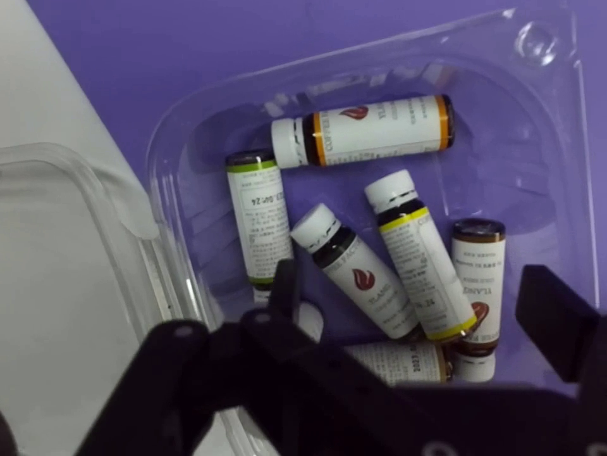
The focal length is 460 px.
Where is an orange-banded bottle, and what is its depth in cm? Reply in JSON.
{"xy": [383, 129], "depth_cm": 19.3}
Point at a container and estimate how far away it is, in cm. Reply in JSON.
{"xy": [582, 163], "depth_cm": 22.1}
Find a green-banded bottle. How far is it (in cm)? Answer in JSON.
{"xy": [260, 215], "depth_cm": 21.0}
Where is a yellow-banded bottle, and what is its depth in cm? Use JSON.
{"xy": [428, 272], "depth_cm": 20.9}
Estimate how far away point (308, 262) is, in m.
0.24
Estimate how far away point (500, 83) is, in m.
0.21
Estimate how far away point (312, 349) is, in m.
0.10
